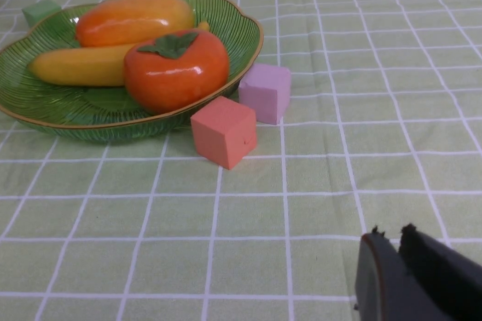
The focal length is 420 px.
Question: A bar sliding in from the left side of the image would reach which one last, the glossy orange-yellow mango or the salmon cube at (224, 130)?
Answer: The salmon cube.

Question: From the camera's view, a person staring at the lilac cube at (266, 92) hears 'look at the glossy orange-yellow mango'. Which way do they turn, right or left?
Answer: Left.

Question: If the lilac cube at (266, 92) had been mistakenly moved to exactly where the long yellow banana is, which way would it need to go back in the image, right or left?
Answer: Right.

Question: To nest the salmon cube at (224, 130) onto the long yellow banana, which horizontal direction must the salmon cube at (224, 130) move as the camera sees it: left or right?
Answer: Left.

Question: If the robot collected items in top-down order as shown in the photo, which of the lilac cube at (266, 92) or the glossy orange-yellow mango would be collected earlier?
Answer: The glossy orange-yellow mango.

